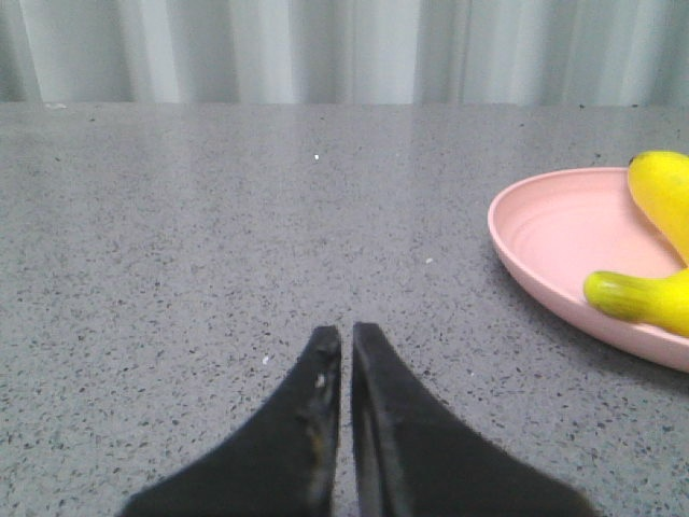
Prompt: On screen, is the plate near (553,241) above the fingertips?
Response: yes

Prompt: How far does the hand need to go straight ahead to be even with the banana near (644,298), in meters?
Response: 0.084 meters

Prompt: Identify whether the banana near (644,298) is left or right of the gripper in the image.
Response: right

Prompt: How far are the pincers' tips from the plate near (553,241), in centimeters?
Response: 24.0 centimeters

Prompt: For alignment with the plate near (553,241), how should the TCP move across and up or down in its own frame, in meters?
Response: right by 0.128 meters and down by 0.043 meters

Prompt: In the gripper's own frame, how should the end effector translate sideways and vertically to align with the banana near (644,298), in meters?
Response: right by 0.116 meters and down by 0.022 meters

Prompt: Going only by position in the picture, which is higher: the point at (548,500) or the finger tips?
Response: the finger tips

